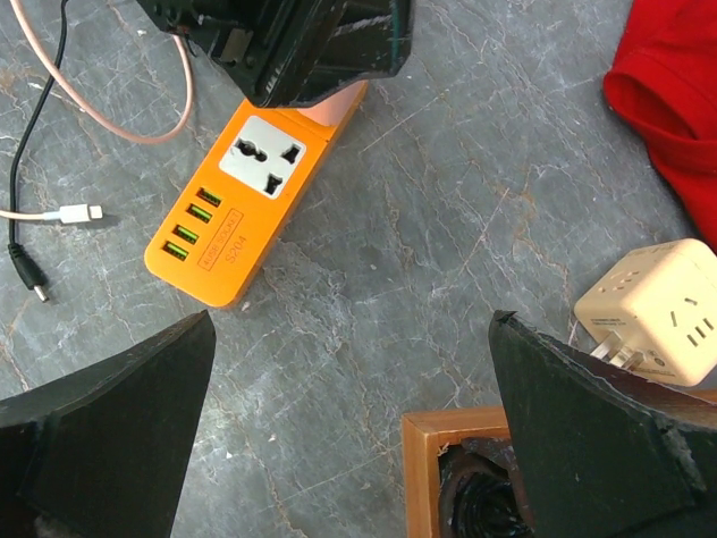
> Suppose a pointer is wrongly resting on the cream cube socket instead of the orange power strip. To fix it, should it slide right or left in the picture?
Left
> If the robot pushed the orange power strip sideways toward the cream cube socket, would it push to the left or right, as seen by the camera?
Right
